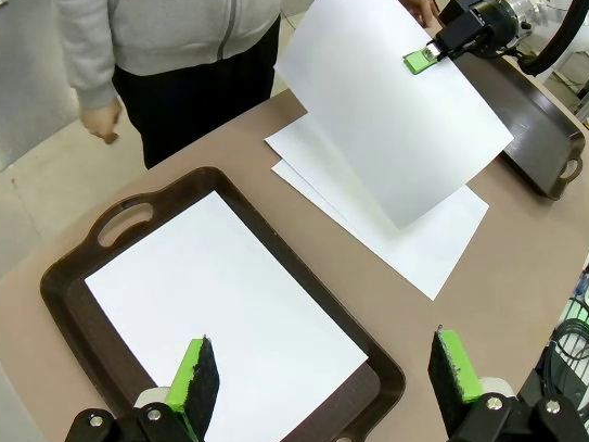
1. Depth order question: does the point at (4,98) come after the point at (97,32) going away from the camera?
yes
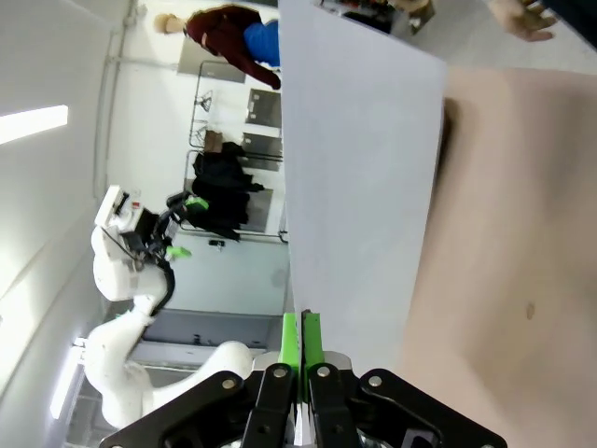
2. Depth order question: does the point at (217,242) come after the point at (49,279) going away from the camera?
yes
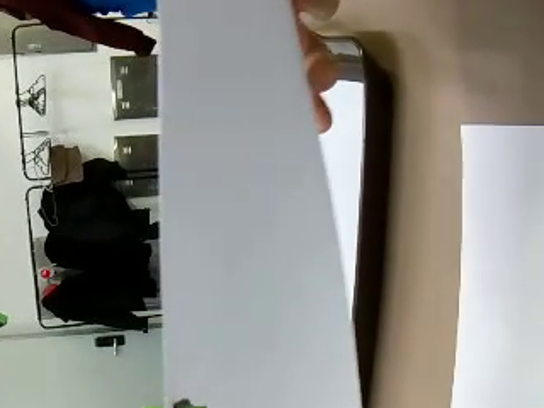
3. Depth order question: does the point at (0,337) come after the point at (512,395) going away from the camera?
yes
